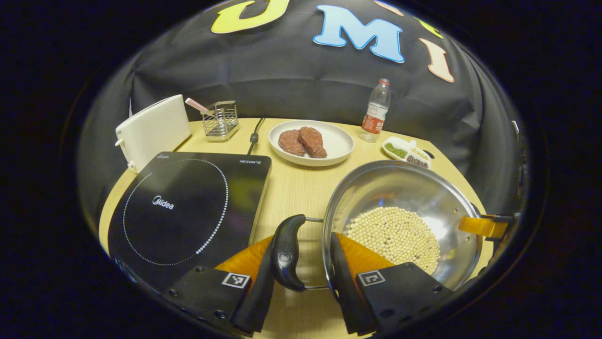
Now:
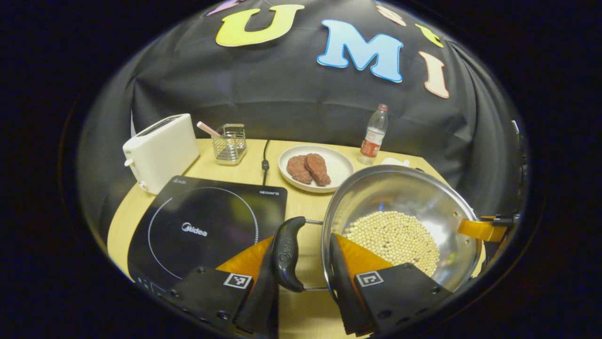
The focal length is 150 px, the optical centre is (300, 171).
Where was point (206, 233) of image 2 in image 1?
[172, 206]
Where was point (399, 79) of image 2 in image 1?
[401, 60]
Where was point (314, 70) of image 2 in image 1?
[310, 49]
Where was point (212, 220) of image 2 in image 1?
[187, 193]
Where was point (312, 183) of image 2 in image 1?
[305, 155]
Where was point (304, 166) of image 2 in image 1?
[298, 139]
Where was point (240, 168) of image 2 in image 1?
[229, 144]
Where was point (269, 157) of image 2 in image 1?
[260, 131]
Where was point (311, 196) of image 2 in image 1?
[303, 170]
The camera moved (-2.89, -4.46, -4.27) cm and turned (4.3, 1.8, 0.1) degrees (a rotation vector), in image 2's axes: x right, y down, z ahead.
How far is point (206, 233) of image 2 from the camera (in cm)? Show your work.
In image 1: (172, 206)
Lens distortion: too large to triangulate
Depth by eye ~ 17.4 cm
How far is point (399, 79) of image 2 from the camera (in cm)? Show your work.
In image 1: (401, 60)
Lens distortion: too large to triangulate
Depth by eye ~ 40.7 cm
